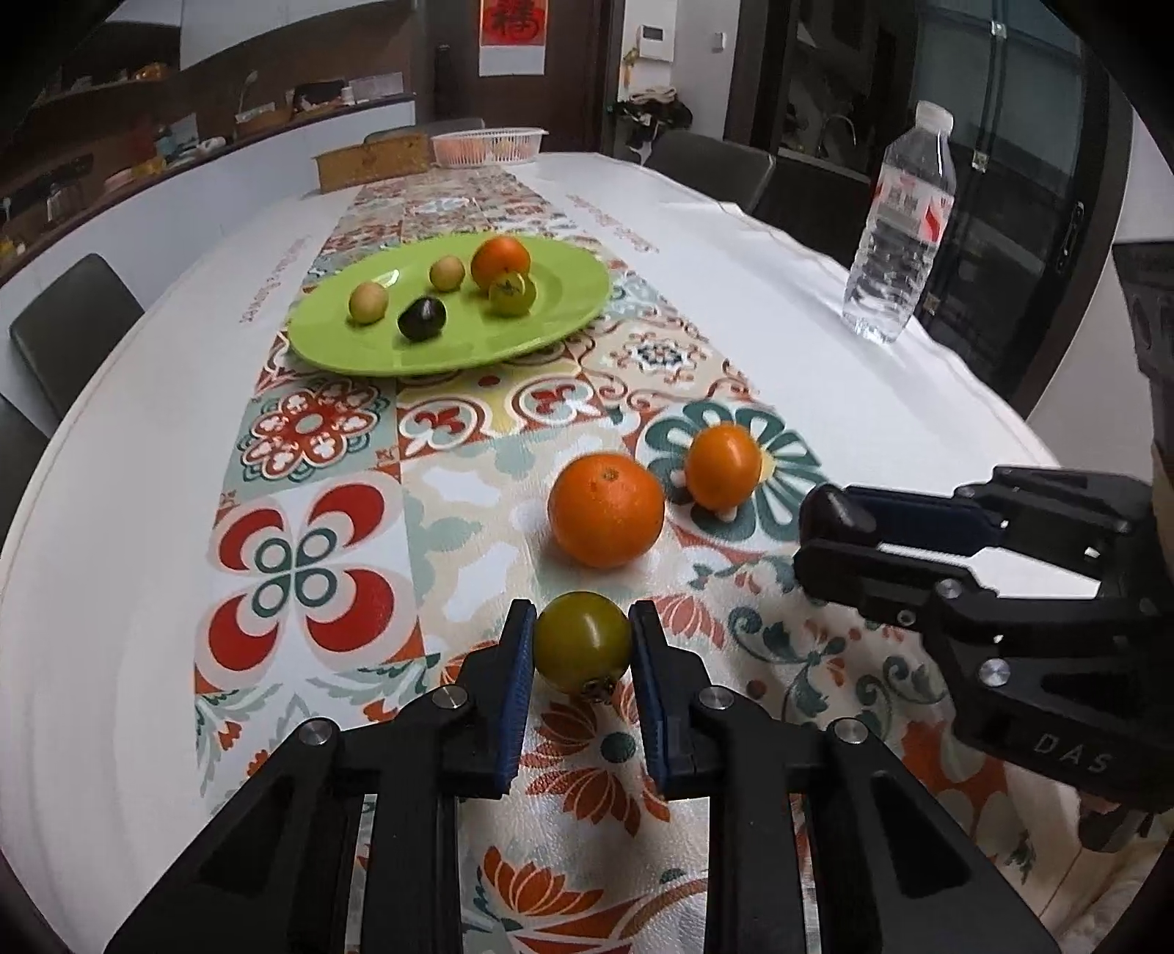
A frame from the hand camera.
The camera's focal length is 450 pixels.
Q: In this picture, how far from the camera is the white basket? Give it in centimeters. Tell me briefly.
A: 70.2 centimetres or so.
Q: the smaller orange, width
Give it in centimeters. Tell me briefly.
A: My estimate is 2.9 centimetres.
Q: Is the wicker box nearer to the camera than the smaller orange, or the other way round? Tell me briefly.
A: Looks like the smaller orange.
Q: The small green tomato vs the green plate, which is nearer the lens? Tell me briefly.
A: I'd say the small green tomato.
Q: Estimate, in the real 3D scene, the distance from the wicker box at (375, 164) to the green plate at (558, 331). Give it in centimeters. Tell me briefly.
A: Roughly 88.1 centimetres.
